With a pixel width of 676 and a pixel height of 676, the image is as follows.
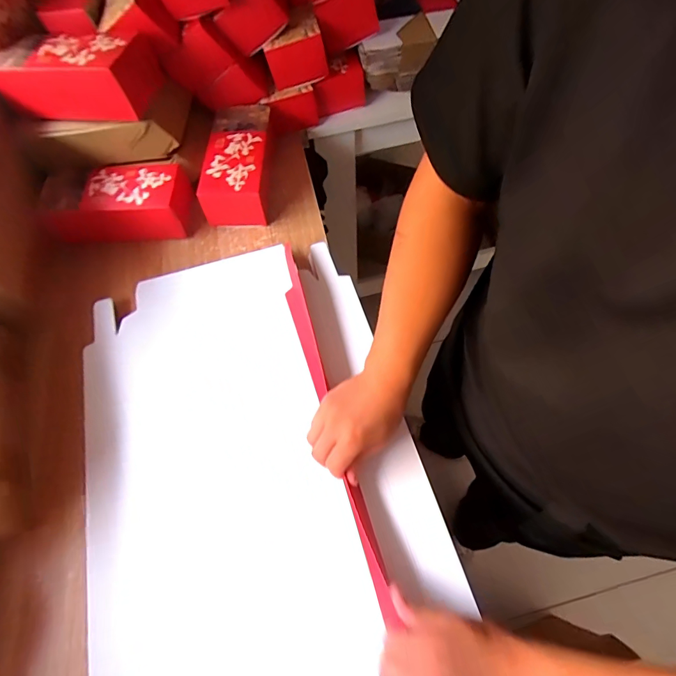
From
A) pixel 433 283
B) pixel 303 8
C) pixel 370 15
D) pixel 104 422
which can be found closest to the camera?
pixel 433 283

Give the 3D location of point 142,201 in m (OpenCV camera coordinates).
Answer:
(-0.272, -0.190, 0.559)

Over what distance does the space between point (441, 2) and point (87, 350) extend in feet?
2.661

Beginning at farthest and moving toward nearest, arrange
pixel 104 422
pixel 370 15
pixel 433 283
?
pixel 370 15 > pixel 104 422 > pixel 433 283

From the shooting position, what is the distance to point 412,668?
318 mm

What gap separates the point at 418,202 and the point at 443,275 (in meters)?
0.070

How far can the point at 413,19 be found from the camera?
2.252ft

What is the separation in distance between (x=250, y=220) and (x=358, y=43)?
36.1 centimetres

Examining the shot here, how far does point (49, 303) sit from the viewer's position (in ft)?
1.735

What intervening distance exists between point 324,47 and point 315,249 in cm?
33.4

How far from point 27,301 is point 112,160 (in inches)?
9.29

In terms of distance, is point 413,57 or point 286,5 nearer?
point 286,5

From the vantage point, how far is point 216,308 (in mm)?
582

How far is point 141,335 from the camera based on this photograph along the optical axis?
54.6 centimetres

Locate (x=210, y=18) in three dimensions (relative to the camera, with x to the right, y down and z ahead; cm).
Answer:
(-17.2, -43.2, 54.2)

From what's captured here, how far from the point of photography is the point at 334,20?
24.11 inches

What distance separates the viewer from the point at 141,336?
54.7 cm

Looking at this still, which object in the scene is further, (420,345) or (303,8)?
(303,8)

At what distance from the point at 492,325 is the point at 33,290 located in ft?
1.803

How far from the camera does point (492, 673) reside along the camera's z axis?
0.306 meters

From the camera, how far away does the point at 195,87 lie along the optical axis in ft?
1.922

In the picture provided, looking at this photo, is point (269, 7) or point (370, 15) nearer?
point (269, 7)

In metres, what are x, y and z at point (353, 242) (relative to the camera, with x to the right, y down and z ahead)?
(0.042, -0.255, 1.073)
